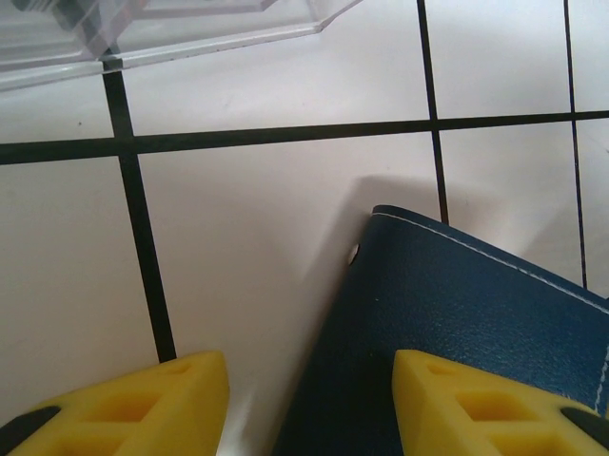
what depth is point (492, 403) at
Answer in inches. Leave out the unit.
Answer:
3
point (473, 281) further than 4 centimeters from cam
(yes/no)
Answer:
yes
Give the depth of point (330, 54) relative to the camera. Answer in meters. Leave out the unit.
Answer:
0.11
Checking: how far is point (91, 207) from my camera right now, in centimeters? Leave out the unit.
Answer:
8
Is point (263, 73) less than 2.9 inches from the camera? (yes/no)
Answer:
no
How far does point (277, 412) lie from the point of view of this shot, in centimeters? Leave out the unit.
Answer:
10
